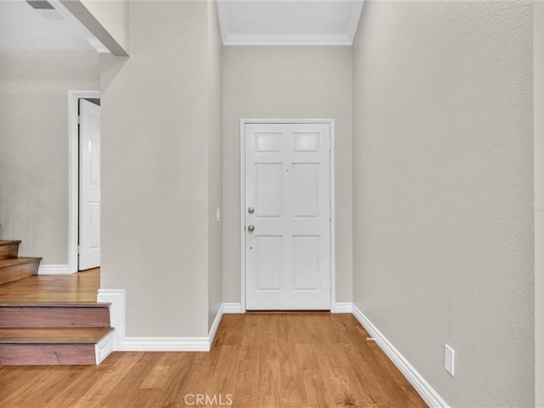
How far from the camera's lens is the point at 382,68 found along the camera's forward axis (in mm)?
2964

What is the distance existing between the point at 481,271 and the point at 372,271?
1745 millimetres

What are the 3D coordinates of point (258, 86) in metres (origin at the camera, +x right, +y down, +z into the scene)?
(-0.15, -1.28, 4.10)

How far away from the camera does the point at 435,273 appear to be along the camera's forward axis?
1971mm

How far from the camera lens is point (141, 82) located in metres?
2.93

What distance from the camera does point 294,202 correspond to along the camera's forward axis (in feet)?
13.5

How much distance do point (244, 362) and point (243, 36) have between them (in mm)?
3222

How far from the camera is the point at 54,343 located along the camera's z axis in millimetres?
2602

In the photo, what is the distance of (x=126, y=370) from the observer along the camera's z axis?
8.32 feet

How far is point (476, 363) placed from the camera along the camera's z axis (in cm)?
160

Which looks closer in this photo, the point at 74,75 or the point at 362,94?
the point at 362,94

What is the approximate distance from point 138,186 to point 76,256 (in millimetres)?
2001

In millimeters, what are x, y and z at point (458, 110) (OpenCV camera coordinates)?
(852, -428, 1738)

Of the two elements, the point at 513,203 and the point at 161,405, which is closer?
the point at 513,203

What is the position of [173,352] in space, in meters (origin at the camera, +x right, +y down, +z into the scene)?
(-0.75, 1.13, 2.87)

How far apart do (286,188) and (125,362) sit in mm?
2270

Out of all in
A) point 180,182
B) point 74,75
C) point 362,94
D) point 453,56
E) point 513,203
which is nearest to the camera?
point 513,203

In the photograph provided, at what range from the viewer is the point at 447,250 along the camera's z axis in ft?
6.06

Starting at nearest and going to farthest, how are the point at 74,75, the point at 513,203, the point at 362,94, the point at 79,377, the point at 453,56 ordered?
the point at 513,203, the point at 453,56, the point at 79,377, the point at 362,94, the point at 74,75

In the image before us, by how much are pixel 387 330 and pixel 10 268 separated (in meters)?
3.61

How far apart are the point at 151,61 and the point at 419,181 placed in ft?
7.12

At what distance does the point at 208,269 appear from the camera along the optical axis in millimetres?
2954
